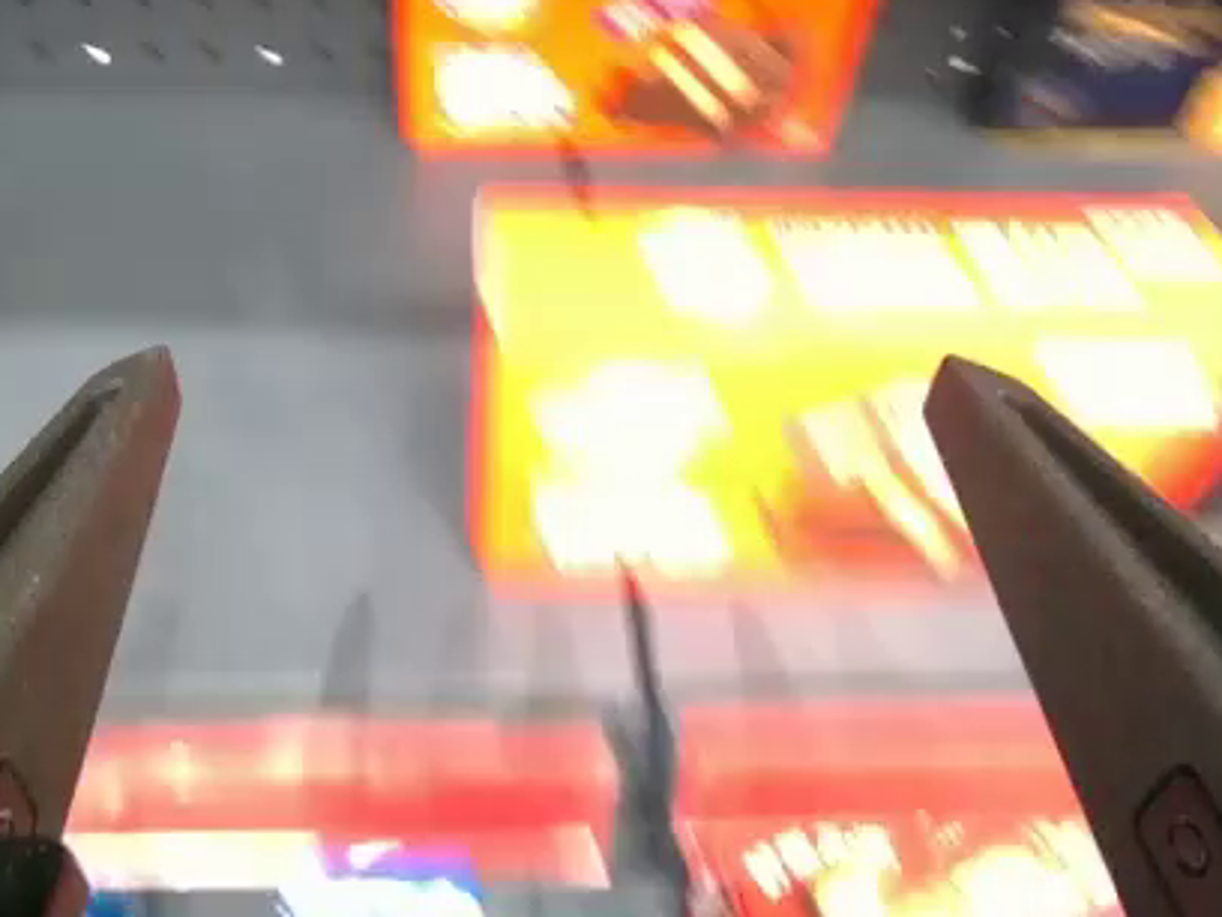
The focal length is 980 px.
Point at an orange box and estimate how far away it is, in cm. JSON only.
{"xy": [636, 13], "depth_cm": 39.0}
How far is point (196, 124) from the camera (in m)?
0.43
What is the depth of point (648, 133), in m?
0.43
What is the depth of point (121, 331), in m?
0.35
